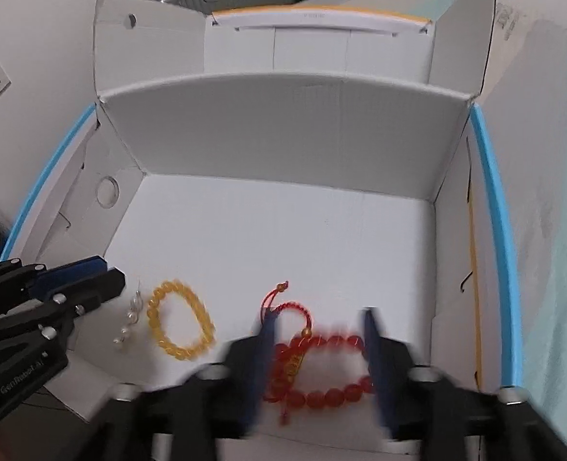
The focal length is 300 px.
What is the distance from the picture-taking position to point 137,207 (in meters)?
0.309

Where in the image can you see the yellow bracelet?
(182, 354)

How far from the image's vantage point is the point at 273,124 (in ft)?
0.758

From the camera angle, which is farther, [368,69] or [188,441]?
[368,69]

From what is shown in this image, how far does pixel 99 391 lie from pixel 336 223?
0.903 ft

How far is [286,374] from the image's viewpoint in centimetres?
19.5

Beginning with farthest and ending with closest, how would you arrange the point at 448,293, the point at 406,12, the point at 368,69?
1. the point at 406,12
2. the point at 368,69
3. the point at 448,293

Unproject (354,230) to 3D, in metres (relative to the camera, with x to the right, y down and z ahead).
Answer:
(0.061, 0.000, 0.251)

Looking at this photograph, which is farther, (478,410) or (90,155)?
(90,155)

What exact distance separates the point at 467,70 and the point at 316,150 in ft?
0.474

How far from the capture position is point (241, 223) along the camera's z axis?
0.274m

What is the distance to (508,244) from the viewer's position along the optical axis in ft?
0.346

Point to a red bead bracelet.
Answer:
(328, 395)

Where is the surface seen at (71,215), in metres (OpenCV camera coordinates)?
(-0.206, -0.017, 0.233)

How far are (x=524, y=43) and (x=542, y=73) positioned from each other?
7.02 inches

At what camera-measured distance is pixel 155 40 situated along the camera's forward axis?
0.292m

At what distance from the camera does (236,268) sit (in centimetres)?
25.0

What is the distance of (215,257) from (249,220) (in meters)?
0.046

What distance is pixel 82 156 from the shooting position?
0.234 m
